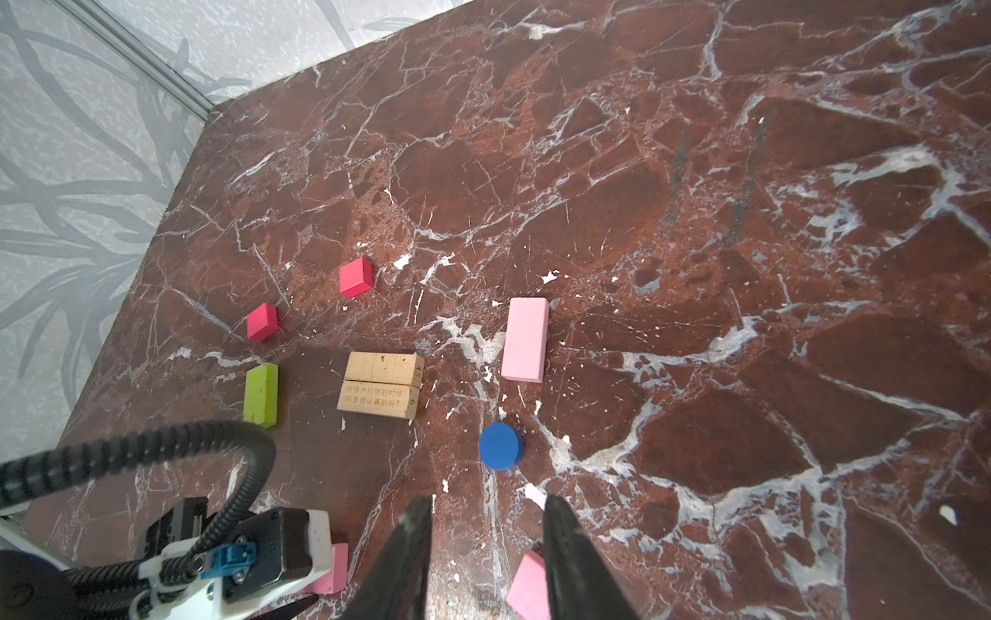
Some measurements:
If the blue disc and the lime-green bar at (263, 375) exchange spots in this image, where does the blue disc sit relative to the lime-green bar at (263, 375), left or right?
left
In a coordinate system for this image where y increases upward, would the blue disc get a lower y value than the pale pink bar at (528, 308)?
yes
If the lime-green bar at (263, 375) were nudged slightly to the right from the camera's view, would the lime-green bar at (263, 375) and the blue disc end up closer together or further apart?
closer together
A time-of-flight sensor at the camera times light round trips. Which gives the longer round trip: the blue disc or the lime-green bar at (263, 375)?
the lime-green bar
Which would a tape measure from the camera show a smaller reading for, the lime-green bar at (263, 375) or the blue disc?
the blue disc
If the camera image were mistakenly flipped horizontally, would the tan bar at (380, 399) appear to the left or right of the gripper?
right
